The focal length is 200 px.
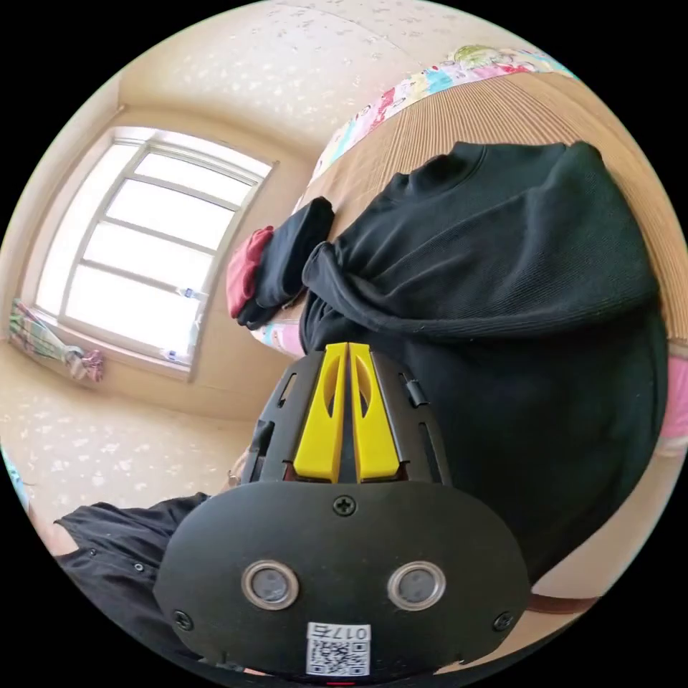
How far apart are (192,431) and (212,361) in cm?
50.5

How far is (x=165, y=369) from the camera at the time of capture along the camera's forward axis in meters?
1.047

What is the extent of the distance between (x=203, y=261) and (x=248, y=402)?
1171 mm

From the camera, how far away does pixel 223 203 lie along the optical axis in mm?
1178

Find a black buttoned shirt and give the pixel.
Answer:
(107, 551)

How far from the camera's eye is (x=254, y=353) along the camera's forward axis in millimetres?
1416

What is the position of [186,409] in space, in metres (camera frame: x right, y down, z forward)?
(-1.152, 0.417, 1.166)

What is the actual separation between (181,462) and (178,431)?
1.050 ft

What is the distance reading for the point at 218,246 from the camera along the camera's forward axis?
122.3 cm

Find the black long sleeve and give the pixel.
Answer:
[517, 345]

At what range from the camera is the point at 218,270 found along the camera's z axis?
3.794 ft

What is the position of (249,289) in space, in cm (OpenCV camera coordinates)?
(-28.1, -19.2, 54.1)

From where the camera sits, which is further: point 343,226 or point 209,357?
point 209,357

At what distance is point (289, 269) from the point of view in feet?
1.436

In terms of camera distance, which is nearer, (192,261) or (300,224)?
(300,224)

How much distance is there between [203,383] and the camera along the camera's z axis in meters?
1.228

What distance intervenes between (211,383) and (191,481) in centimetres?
77.6

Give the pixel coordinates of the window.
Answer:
(150, 237)

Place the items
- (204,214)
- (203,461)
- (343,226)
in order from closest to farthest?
(343,226), (203,461), (204,214)

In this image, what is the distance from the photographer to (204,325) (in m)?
1.178

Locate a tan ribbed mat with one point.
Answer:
(443, 122)
